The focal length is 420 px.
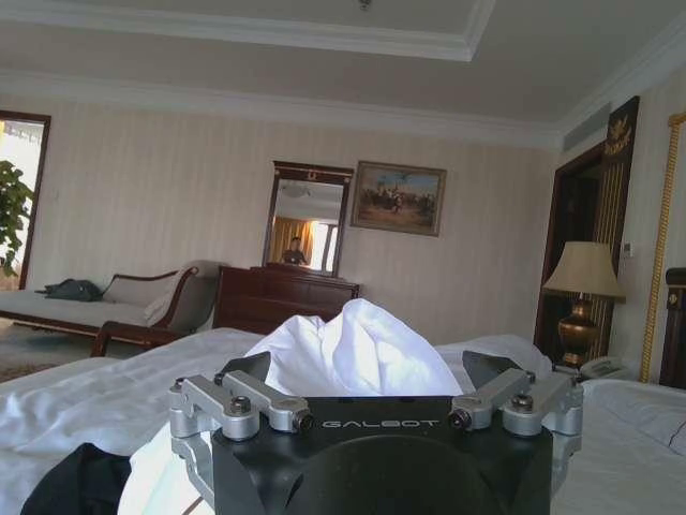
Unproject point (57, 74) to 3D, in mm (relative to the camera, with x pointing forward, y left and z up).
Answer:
(3947, 2693, 1762)

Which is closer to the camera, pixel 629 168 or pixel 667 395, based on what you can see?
pixel 667 395

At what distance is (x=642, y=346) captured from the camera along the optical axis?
82.69 inches

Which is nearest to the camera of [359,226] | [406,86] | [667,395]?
[667,395]

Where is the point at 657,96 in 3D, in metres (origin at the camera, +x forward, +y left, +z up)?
(2.283, -1.708, 0.904)

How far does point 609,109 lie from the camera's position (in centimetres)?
277.9

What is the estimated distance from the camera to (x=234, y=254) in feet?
12.527

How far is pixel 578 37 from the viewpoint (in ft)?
7.841

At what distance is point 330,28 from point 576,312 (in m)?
2.344

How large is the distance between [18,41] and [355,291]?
3342 millimetres

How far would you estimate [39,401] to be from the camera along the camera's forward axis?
33.20 inches

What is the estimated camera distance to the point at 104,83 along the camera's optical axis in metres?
3.945

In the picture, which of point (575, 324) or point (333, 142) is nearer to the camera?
point (575, 324)

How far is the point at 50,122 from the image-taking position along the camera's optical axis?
13.127ft

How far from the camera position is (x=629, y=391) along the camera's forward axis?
1533 millimetres

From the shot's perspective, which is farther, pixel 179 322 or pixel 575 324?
pixel 179 322

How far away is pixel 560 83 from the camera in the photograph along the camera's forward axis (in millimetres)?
2898

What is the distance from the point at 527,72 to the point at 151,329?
9.173ft

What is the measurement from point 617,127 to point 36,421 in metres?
3.108

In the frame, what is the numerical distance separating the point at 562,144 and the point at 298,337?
3.759 m

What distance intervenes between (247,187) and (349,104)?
1.173m

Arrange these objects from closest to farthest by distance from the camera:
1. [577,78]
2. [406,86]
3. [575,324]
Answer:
[575,324] → [577,78] → [406,86]

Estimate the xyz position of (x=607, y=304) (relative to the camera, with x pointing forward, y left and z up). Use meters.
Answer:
(2.476, -1.554, -0.248)
